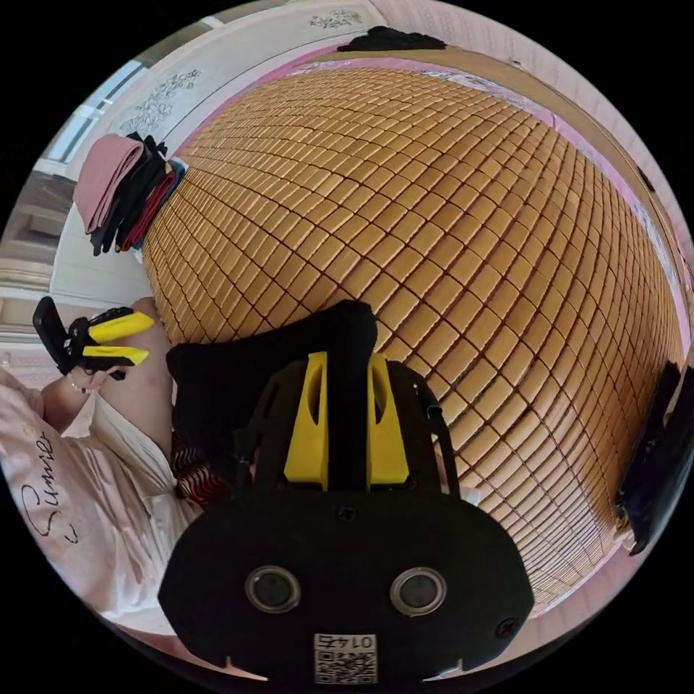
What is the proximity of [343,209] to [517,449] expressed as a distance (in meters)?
0.289

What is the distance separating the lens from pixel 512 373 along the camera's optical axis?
0.136 metres

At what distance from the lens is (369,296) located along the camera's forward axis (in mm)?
173

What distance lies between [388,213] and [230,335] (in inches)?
8.48

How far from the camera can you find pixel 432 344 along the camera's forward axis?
0.157 meters

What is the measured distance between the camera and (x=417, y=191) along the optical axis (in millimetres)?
161

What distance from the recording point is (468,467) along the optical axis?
0.142 meters

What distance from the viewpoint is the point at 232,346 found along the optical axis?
203 millimetres

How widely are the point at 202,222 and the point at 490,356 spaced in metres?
0.431

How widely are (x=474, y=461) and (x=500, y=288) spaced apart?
0.501ft

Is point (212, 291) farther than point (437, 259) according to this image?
Yes

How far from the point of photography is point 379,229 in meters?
0.171

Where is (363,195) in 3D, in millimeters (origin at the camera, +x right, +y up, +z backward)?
(18, 168, -175)

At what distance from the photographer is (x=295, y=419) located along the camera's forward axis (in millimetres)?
76

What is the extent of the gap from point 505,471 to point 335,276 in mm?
244

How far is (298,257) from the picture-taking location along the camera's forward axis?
0.192m

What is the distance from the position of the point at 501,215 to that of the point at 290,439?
0.255 meters

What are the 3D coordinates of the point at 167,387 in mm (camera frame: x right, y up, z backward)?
(-385, -70, -328)

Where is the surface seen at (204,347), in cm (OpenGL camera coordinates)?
(-17.8, 0.9, -21.4)

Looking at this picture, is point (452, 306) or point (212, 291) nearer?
point (452, 306)

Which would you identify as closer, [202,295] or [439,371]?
[439,371]
